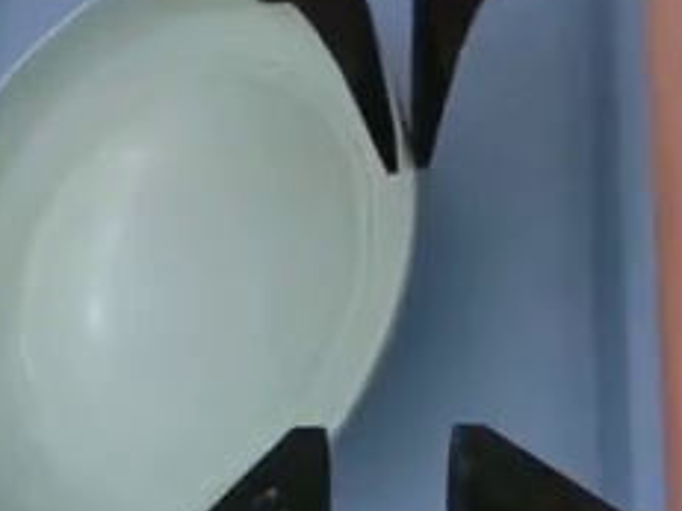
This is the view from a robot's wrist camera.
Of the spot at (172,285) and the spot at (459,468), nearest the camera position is the spot at (459,468).
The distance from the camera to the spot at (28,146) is 43.9 cm.
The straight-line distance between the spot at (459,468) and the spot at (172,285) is 31.6 cm.
